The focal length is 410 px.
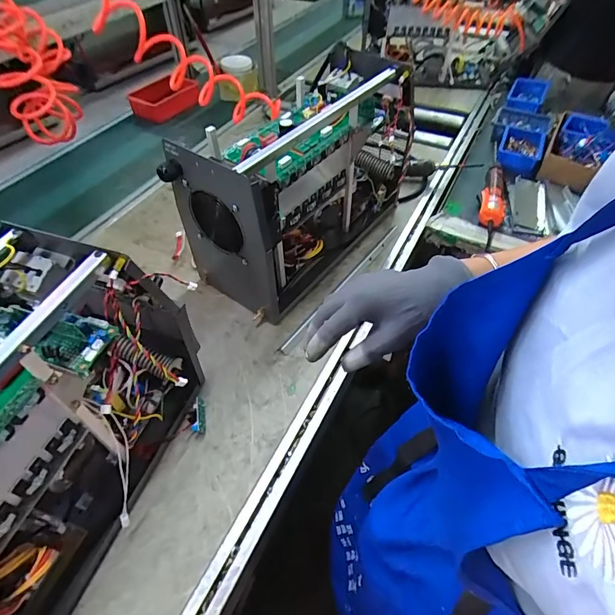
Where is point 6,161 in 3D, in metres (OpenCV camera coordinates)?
(-0.819, -0.398, 1.112)

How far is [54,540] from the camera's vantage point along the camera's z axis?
50.4 centimetres

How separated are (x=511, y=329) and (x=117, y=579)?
0.532 meters

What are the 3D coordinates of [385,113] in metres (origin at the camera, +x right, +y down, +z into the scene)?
(0.142, -0.354, 0.747)

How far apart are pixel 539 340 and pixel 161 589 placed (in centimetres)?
51.0

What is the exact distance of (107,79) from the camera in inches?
58.49

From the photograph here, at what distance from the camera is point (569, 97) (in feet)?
4.049

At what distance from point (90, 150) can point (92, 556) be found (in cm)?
107.5

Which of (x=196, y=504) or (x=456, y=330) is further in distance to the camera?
(x=196, y=504)

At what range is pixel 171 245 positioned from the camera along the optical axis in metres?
0.916

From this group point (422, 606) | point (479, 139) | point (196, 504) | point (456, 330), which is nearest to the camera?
point (456, 330)

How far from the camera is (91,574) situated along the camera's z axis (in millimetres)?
504

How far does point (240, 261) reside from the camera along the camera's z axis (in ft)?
2.209

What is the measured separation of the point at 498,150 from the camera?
102.4cm

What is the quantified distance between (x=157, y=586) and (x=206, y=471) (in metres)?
0.143

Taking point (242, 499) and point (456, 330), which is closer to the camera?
point (456, 330)

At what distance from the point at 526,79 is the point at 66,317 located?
4.714ft

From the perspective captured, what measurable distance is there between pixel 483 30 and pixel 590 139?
0.596 m

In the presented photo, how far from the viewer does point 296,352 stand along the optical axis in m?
0.710

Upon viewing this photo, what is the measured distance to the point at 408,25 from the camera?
4.302 feet

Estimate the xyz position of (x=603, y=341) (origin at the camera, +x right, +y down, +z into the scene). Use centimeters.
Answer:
(14.6, 1.7, 20.1)

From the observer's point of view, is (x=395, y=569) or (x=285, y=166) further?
(x=285, y=166)

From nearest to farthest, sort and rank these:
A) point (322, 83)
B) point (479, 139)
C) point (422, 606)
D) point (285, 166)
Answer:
point (422, 606), point (285, 166), point (322, 83), point (479, 139)
